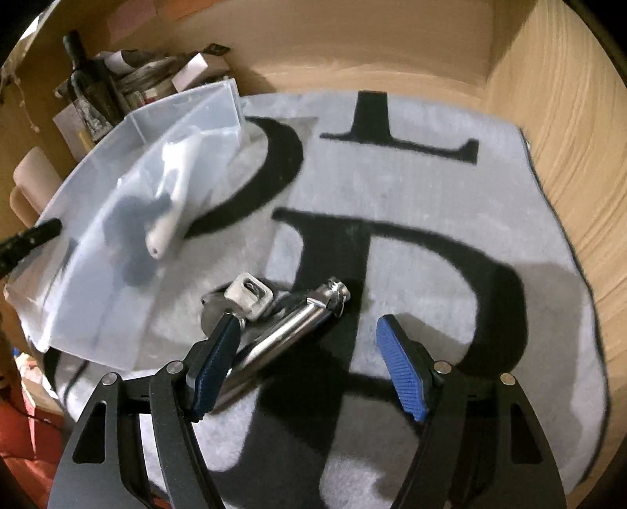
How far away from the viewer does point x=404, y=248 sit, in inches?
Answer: 5.6 in.
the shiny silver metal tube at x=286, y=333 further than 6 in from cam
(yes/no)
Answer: No.
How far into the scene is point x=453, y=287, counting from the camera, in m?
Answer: 0.123 m.
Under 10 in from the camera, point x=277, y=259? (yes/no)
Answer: Yes.
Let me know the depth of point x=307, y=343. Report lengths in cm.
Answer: 11.9 cm.
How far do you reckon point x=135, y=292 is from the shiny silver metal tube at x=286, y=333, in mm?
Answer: 127 mm.
